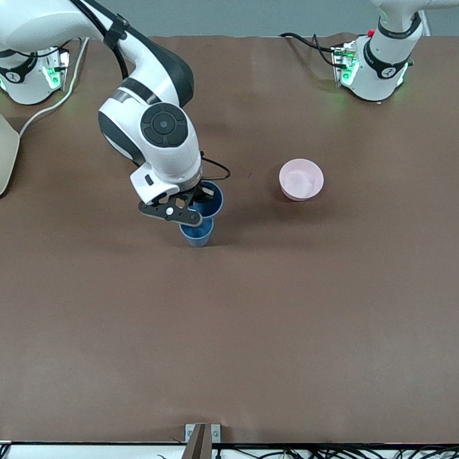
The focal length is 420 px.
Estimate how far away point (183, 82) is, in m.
0.674
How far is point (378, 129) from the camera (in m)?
1.243
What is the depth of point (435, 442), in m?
0.952
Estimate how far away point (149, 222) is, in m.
1.155
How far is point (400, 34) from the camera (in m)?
1.058
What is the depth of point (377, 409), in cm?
97.6
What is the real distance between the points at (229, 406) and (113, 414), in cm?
27.2
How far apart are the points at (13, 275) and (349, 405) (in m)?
0.900
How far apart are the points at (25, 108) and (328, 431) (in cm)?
122.0
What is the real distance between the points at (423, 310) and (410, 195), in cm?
32.1
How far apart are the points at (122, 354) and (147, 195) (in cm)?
47.6
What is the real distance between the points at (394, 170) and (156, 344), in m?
0.819
